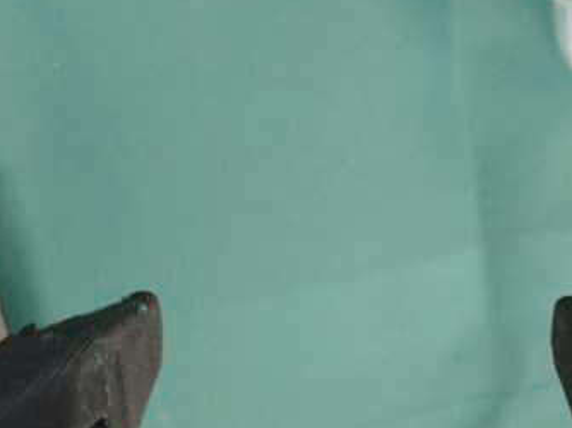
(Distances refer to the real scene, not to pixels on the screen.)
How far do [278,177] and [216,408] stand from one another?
0.328ft

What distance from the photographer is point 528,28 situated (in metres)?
0.396

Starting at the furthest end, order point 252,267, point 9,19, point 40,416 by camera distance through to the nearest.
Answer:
point 252,267, point 9,19, point 40,416

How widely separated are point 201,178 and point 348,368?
100mm

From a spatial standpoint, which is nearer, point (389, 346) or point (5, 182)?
point (5, 182)

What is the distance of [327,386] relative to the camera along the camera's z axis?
1.437 ft

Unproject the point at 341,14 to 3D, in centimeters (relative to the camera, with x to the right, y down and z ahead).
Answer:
(2.0, -7.0, 38.5)

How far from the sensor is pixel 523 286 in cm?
43.4

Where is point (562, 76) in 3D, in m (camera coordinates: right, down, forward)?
(0.103, -0.051, 0.404)

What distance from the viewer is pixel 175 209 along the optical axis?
1.320 feet

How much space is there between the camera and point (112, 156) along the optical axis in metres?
0.392

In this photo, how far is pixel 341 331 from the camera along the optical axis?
16.93 inches

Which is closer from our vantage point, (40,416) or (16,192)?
(40,416)

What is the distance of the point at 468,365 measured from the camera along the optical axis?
44.4cm

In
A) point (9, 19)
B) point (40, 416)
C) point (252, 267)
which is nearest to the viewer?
point (40, 416)

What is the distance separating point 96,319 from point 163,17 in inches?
9.59

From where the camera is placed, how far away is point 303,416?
44.2 cm

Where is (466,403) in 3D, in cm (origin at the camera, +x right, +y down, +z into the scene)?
(7.6, 7.9, 45.0)

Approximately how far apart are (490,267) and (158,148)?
13.9 centimetres

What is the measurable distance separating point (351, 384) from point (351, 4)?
6.01 inches

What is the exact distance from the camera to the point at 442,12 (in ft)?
1.279

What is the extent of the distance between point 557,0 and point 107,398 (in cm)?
29.3
